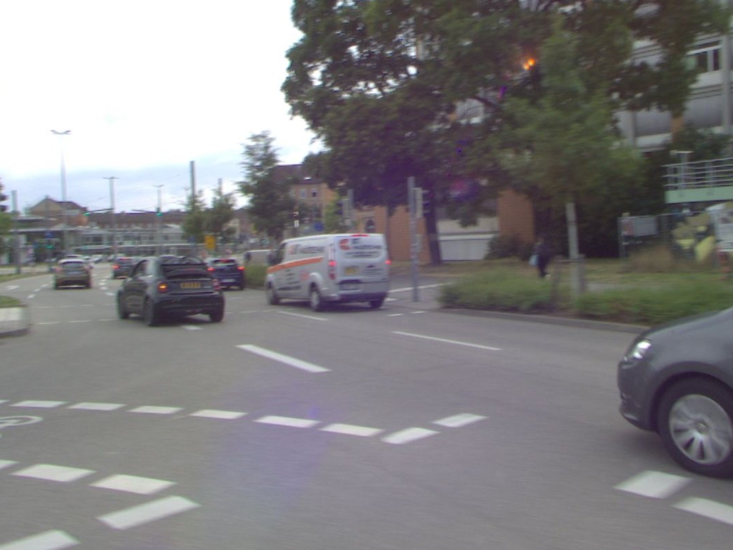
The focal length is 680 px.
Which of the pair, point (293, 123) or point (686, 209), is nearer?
point (686, 209)

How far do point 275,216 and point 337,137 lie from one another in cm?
461

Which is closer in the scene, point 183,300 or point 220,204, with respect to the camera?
point 183,300

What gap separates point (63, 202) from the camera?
66659 millimetres

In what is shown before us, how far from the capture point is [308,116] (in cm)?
3238

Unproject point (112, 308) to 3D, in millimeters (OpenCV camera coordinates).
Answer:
(-7462, 947, 20113)

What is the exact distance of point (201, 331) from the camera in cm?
1371

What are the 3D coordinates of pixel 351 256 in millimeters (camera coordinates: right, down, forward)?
(-385, -462, 17128)

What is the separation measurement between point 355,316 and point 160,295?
4.62 meters

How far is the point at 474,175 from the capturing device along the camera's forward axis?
2739 centimetres

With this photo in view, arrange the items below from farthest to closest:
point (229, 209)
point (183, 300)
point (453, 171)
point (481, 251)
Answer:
point (481, 251)
point (229, 209)
point (453, 171)
point (183, 300)

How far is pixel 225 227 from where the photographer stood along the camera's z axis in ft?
137

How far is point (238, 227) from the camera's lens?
41.1 m

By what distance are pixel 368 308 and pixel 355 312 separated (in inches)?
42.7

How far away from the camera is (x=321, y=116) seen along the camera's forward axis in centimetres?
3191

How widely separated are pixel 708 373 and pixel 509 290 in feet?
36.0

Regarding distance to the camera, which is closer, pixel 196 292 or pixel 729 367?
pixel 729 367

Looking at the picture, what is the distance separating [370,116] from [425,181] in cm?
772

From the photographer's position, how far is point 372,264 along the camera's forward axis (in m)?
17.4

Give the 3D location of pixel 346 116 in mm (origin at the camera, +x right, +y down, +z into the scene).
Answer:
(-872, -6480, 28531)

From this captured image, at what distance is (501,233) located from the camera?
44.8 metres

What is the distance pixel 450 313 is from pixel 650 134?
4031 cm

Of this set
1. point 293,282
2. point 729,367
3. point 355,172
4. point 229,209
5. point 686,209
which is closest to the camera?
point 729,367
